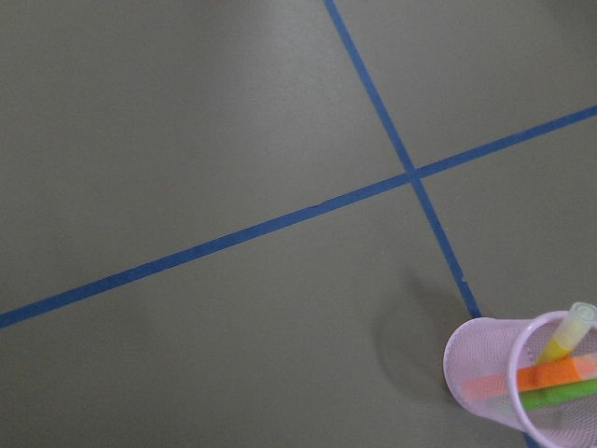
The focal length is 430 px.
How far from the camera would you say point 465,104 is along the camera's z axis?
0.425 meters

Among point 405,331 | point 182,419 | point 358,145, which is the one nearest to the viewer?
point 182,419

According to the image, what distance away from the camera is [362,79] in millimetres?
414

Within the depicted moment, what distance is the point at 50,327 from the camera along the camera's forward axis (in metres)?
0.329

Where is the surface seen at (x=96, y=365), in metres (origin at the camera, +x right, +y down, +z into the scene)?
(-0.154, 0.106, 0.329)

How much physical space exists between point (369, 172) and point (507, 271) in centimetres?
15.5

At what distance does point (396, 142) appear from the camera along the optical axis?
40.5 centimetres

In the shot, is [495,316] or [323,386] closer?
[323,386]

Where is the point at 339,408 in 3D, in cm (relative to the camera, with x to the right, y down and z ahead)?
(3.3, 14.7, 34.8)

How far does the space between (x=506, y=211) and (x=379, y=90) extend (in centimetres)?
16.7

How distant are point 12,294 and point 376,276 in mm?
290

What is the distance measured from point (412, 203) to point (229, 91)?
194mm

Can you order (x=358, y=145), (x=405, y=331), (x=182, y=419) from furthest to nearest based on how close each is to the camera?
(x=358, y=145) → (x=405, y=331) → (x=182, y=419)

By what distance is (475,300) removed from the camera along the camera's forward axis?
1.259 ft

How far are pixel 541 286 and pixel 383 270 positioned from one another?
0.151 m

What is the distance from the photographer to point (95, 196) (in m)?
0.354

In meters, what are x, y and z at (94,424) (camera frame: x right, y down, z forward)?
(-0.151, 0.147, 0.321)

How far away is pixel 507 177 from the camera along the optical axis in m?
0.415

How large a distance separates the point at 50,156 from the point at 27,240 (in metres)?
0.071

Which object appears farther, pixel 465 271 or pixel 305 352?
pixel 465 271

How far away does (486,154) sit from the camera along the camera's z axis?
417 mm

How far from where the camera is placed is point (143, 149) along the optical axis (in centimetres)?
36.8

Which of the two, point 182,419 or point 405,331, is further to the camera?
point 405,331
